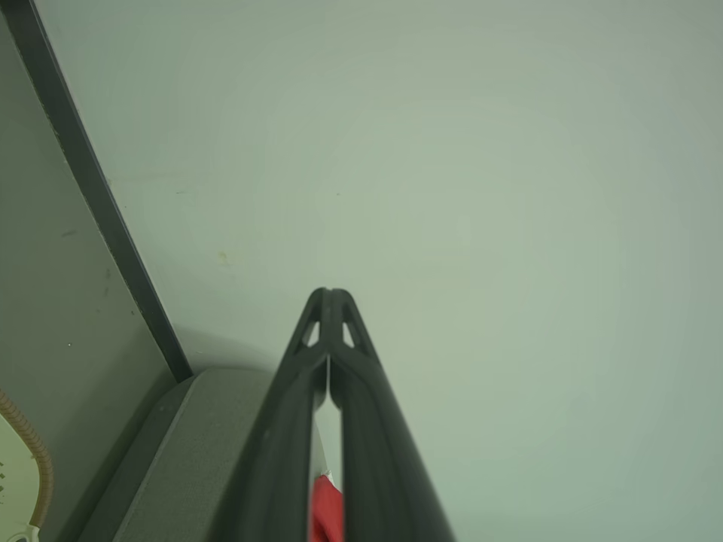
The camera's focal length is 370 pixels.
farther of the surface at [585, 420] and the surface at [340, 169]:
The surface at [585, 420].
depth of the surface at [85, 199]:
58cm.
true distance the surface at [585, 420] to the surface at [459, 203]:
57cm.
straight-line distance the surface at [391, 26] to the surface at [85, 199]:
55cm.
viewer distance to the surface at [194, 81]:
49cm.
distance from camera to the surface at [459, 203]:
59cm.
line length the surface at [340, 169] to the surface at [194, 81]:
24cm.
